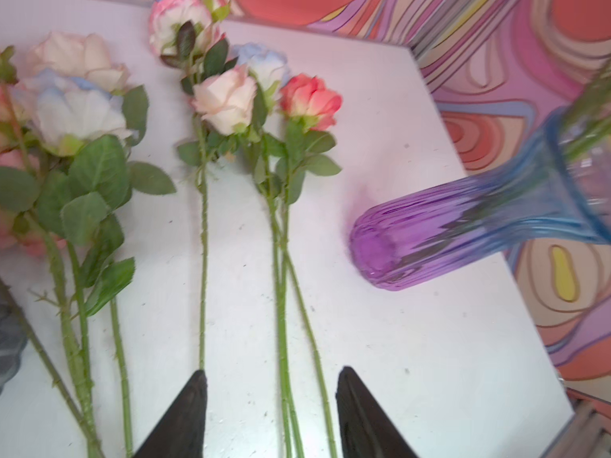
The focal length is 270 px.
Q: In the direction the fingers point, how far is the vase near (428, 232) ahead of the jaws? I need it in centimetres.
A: 17.9 cm
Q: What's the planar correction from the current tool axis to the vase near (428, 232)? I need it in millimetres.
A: right by 163 mm, down by 32 mm
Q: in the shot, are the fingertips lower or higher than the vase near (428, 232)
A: lower
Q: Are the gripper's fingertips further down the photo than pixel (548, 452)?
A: no
